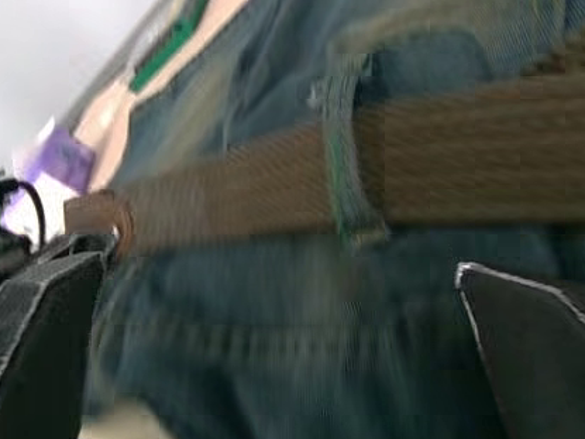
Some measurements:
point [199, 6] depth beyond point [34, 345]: 57.5 cm.
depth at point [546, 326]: 8.2 cm.
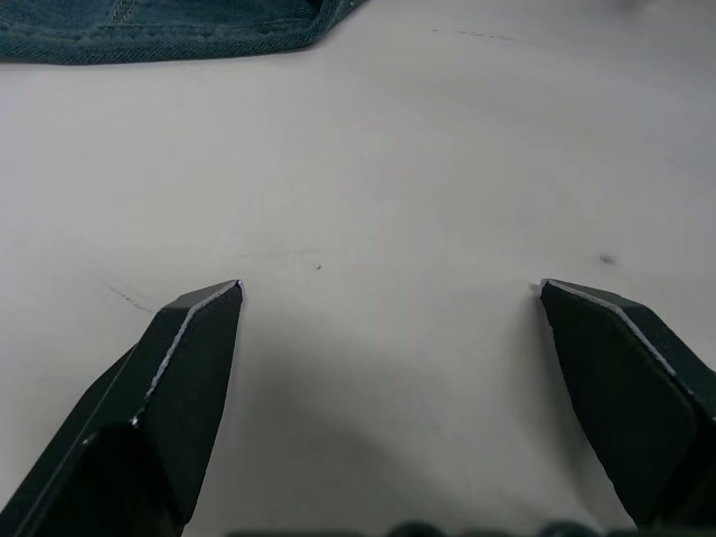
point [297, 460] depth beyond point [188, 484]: 2.3 cm.
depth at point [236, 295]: 9.6 cm.
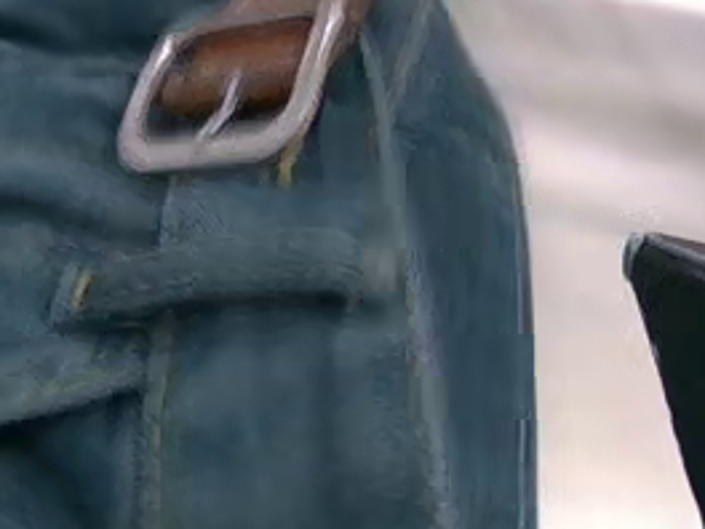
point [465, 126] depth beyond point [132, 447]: 8.8 cm.
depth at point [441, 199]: 23.0 cm.
